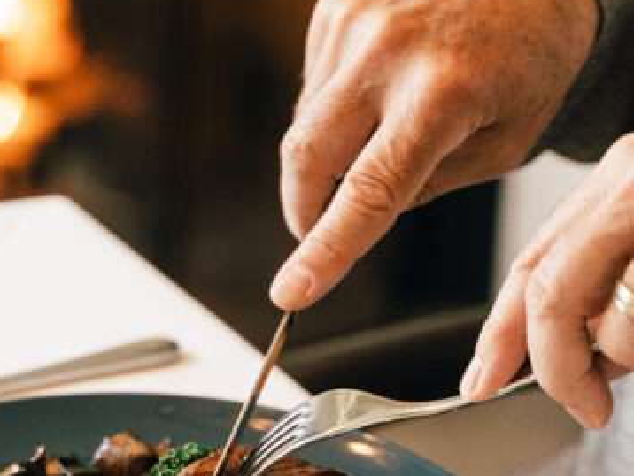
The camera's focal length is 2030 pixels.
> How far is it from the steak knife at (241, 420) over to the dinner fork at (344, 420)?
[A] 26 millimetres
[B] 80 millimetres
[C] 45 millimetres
C
